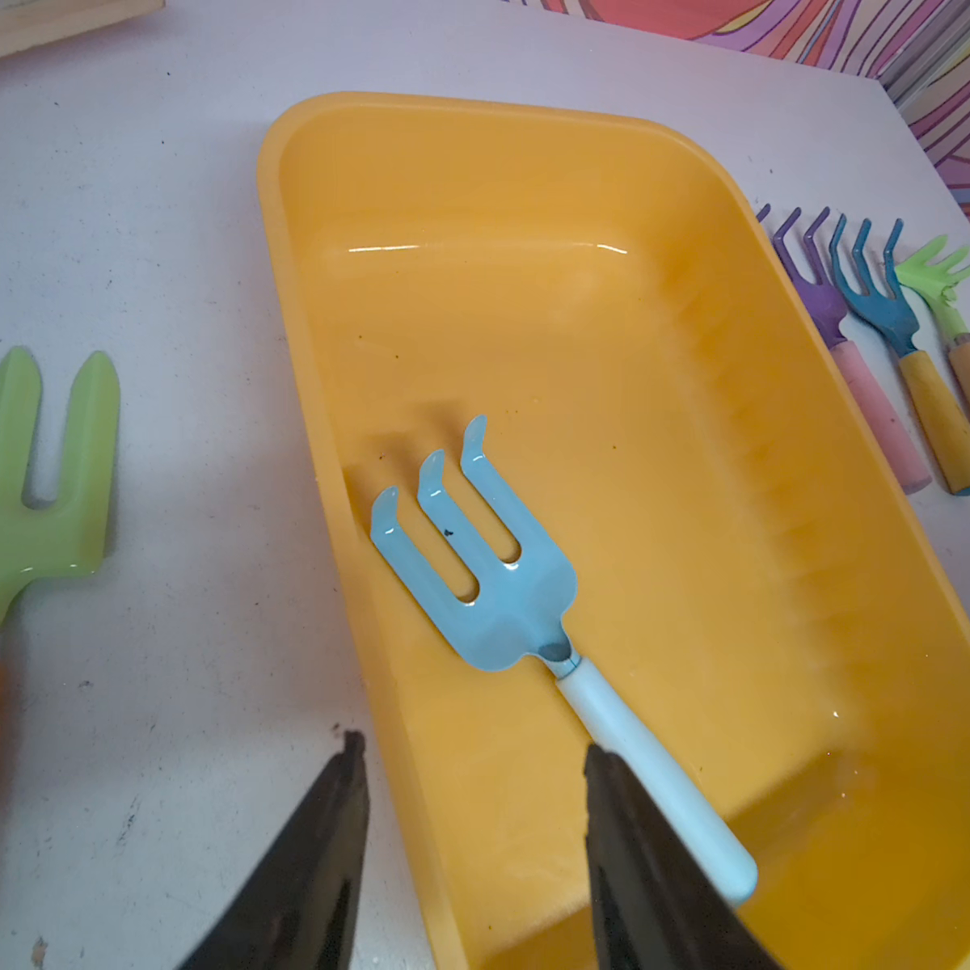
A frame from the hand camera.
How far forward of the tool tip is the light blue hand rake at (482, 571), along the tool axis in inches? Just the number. 5.2
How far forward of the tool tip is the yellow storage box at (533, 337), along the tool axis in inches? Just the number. 9.3
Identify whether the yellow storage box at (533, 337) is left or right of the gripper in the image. right
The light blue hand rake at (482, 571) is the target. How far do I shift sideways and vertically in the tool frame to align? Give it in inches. right: 0.2, down: 2.1
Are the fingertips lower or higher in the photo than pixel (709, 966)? higher
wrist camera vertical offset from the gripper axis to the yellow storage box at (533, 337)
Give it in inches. up: 0.7
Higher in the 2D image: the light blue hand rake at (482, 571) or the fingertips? the light blue hand rake at (482, 571)
